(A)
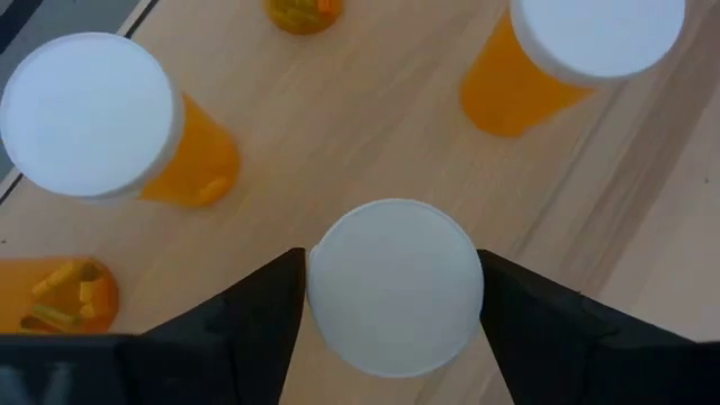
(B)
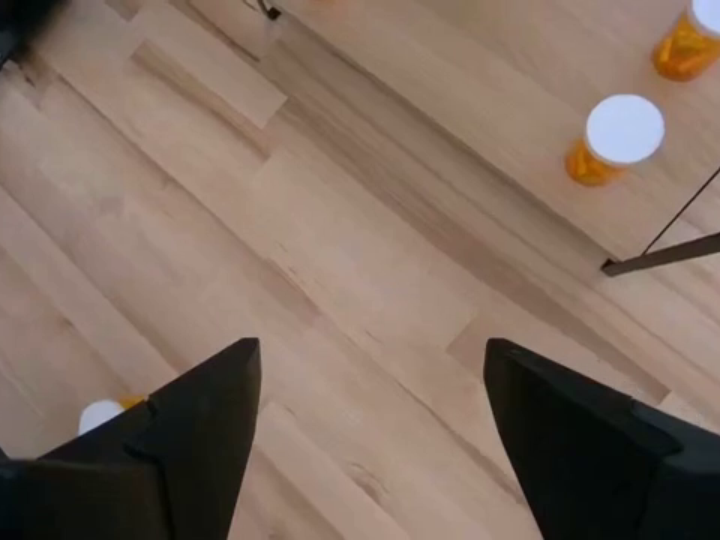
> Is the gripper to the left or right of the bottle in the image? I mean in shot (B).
Left.
